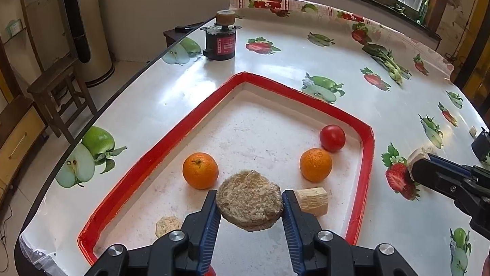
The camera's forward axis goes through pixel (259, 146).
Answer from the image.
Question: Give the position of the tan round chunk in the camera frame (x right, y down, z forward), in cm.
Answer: (-0.1, 3.1, 10.4)

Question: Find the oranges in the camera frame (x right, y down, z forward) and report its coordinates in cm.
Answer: (-4.6, 2.6, 18.6)

